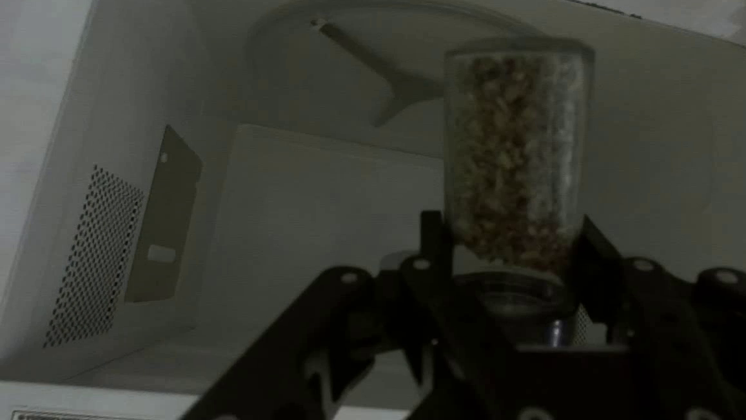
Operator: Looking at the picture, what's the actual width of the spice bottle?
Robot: Somewhere near 3.9 cm.
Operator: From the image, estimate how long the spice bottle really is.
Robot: About 7.7 cm.
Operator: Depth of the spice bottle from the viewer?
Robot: Somewhere near 13.0 cm.
